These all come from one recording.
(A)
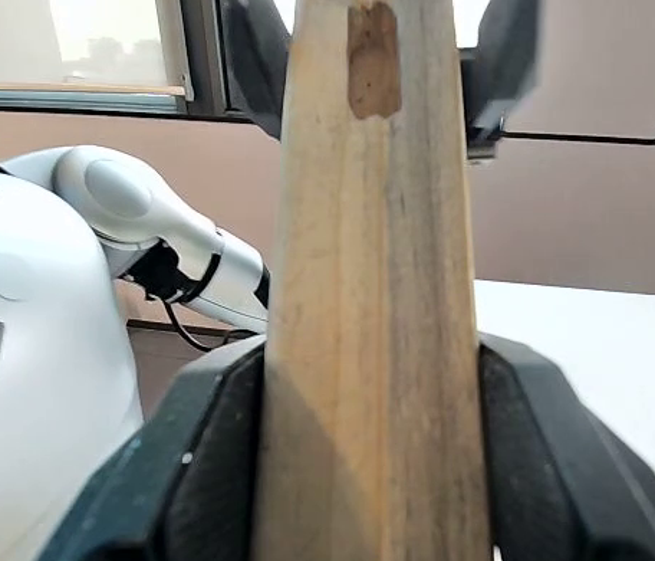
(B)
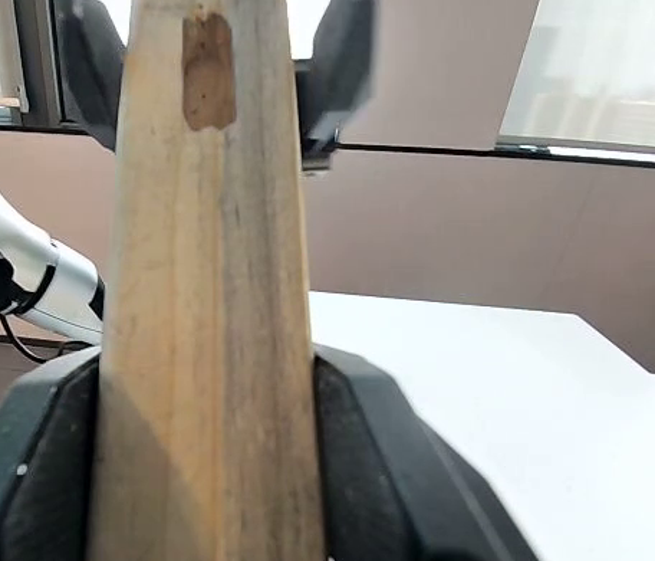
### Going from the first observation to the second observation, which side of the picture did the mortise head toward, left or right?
Left.

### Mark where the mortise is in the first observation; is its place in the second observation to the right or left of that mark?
Left.

